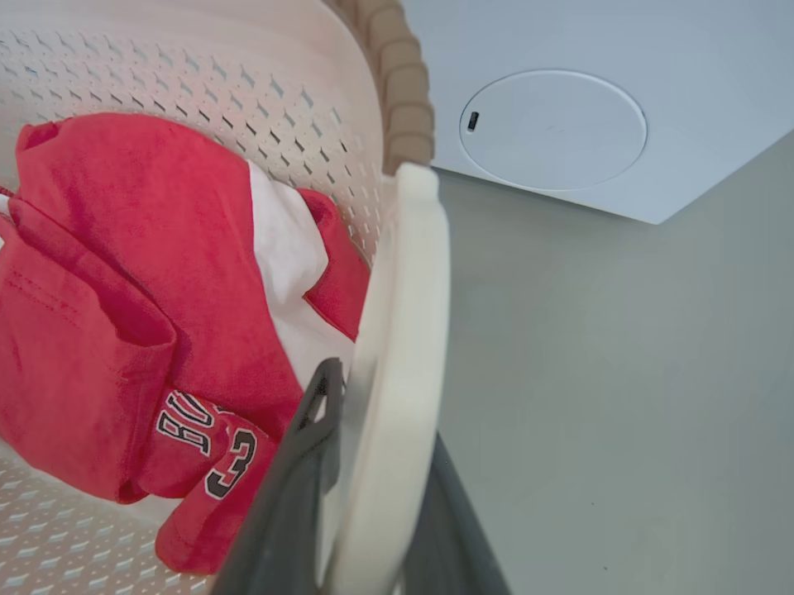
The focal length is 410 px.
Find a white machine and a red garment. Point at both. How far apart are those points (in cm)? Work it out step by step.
White machine: at (608, 100), depth ≈ 20.2 cm
Red garment: at (105, 352), depth ≈ 16.4 cm
Gap across the image ≈ 26.2 cm
Depth gap = 20.2 - 16.4 = 3.8 cm
Straight-line distance = √(gap across the image² + depth gap²) = √(26.2² + 3.8²) = 26.5 cm
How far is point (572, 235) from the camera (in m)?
0.303
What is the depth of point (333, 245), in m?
0.187
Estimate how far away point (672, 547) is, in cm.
26.0
